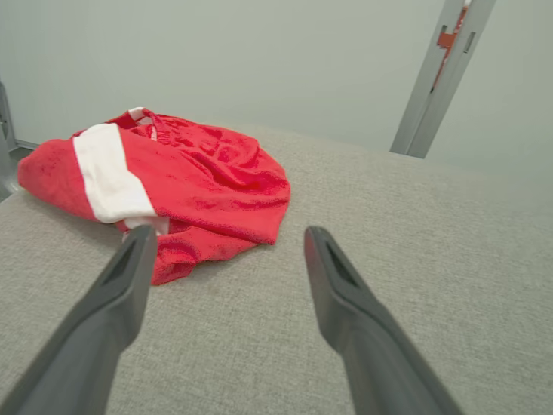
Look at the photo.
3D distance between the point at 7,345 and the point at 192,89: 721 mm.
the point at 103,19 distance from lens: 760 mm.
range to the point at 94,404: 62 mm.
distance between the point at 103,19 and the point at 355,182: 704 mm.
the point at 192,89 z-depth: 813 mm.
